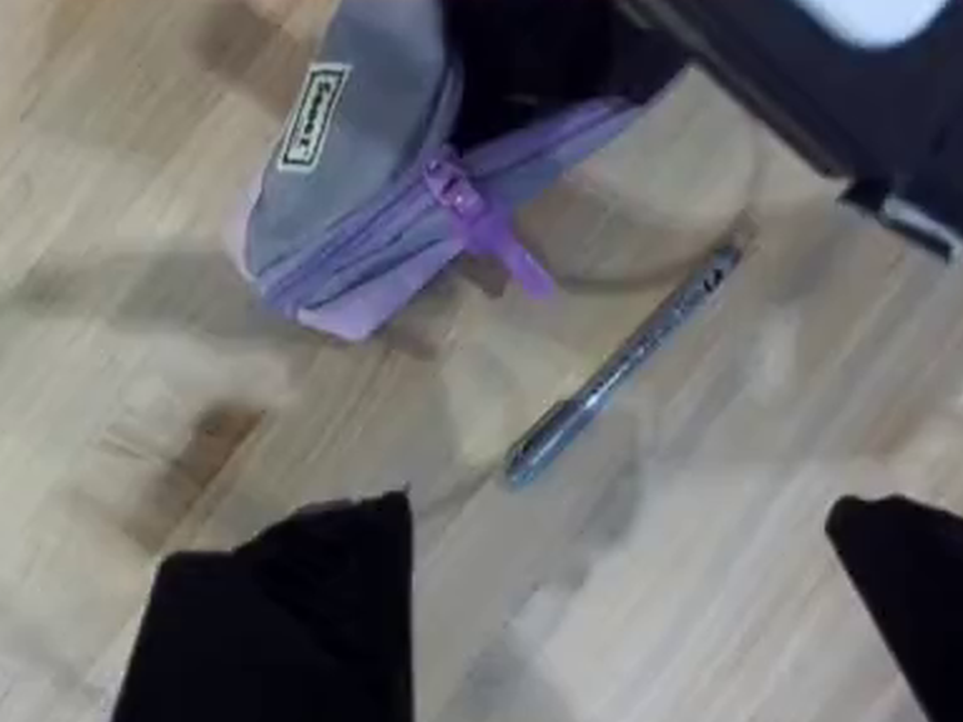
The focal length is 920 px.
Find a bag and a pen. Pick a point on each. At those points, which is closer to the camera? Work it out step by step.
Bag: pixel (360, 162), depth ~ 29.8 cm
Pen: pixel (627, 366), depth ~ 39.7 cm
Compare the depths: 29.8 < 39.7
Closer to the camera: bag
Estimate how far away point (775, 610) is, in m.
0.426
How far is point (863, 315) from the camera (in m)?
0.422
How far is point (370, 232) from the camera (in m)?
0.294
